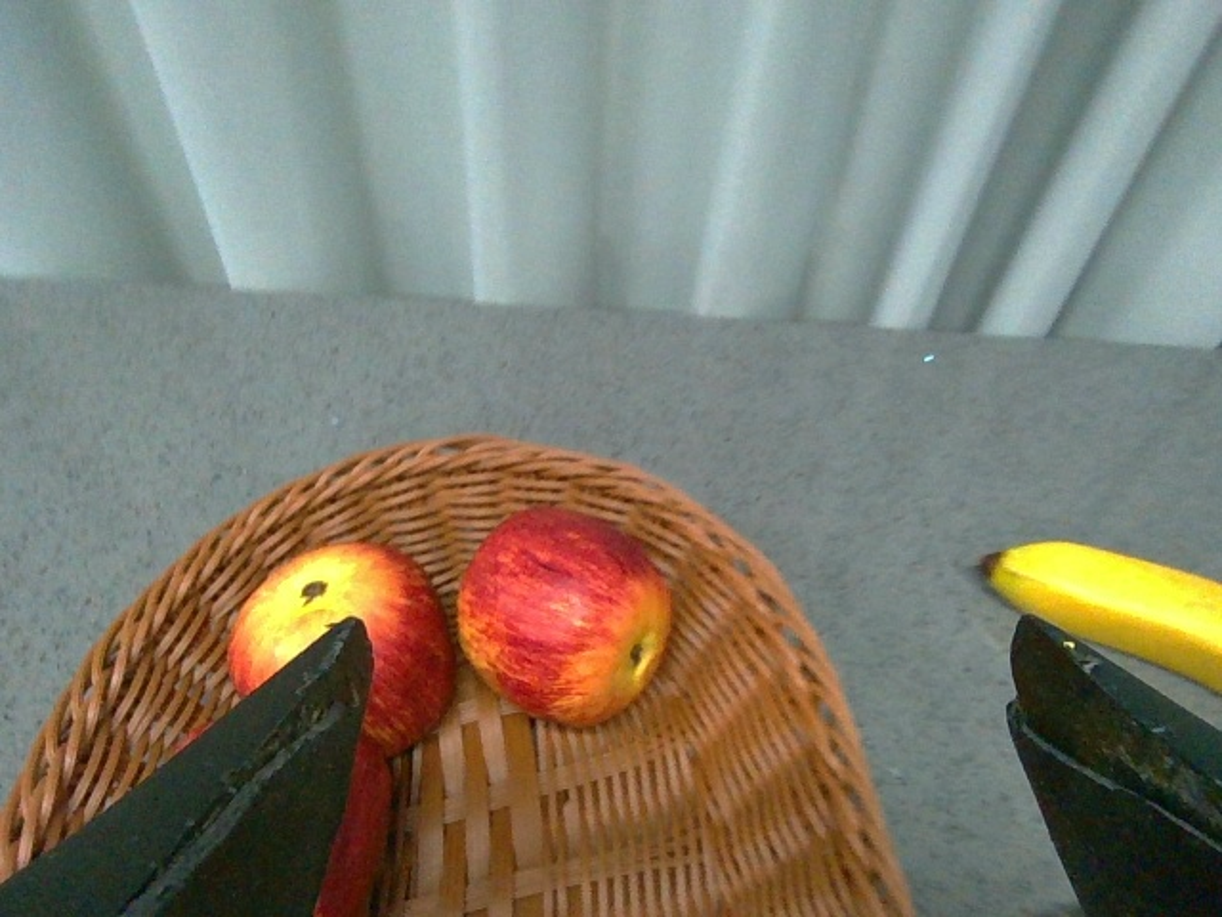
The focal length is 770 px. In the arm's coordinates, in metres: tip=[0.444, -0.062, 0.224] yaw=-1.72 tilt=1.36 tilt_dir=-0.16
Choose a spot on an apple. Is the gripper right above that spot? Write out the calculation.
Apple: pixel (562, 593)
Going straight down, the gripper lands: below the image
Offset right in the image ~ -0.017 m
Offset up in the image ~ 0.093 m
Image right, in the arm's axes = (cos(yaw), sin(yaw)) = (cos(-1.72), sin(-1.72)) = (-0.149, -0.989)
Image up, in the arm's axes = (-sin(yaw), cos(yaw)) = (0.989, -0.149)
Move = offset right * image right + offset up * image up = -0.017 * (-0.149, -0.989) + 0.093 * (0.989, -0.149) = (0.095, 0.003) m
Goal = tip + move = (0.444, -0.062) + (0.095, 0.003) = (0.539, -0.059) m
Distance to move = sqrt(0.095**2 + 0.003**2) = 0.095 m
Lined up (within 0.02 m)? 0.095 >= 0.02, so no
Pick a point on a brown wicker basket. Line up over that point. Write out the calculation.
Brown wicker basket: pixel (722, 797)
Going straight down, the gripper lands: below the image
Offset right in the image ~ 0.040 m
Offset up in the image ~ 0.054 m
Image right, in the arm's axes = (cos(yaw), sin(yaw)) = (cos(-1.72), sin(-1.72)) = (-0.149, -0.989)
Image up, in the arm's axes = (-sin(yaw), cos(yaw)) = (0.989, -0.149)
Move = offset right * image right + offset up * image up = 0.040 * (-0.149, -0.989) + 0.054 * (0.989, -0.149) = (0.047, -0.048) m
Goal = tip + move = (0.444, -0.062) + (0.047, -0.048) = (0.491, -0.110) m
Distance to move = sqrt(0.047**2 + (-0.048)**2) = 0.067 m
Lined up already (within 0.02 m)? 0.067 >= 0.02, so no
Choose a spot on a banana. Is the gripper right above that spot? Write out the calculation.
Banana: pixel (1156, 612)
Going straight down, the gripper lands: below the image
Offset right in the image ~ 0.227 m
Offset up in the image ~ 0.130 m
Image right, in the arm's axes = (cos(yaw), sin(yaw)) = (cos(-1.72), sin(-1.72)) = (-0.149, -0.989)
Image up, in the arm's axes = (-sin(yaw), cos(yaw)) = (0.989, -0.149)
Move = offset right * image right + offset up * image up = 0.227 * (-0.149, -0.989) + 0.130 * (0.989, -0.149) = (0.095, -0.244) m
Goal = tip + move = (0.444, -0.062) + (0.095, -0.244) = (0.539, -0.306) m
Distance to move = sqrt(0.095**2 + (-0.244)**2) = 0.262 m
Lined up (within 0.02 m)? 0.262 >= 0.02, so no
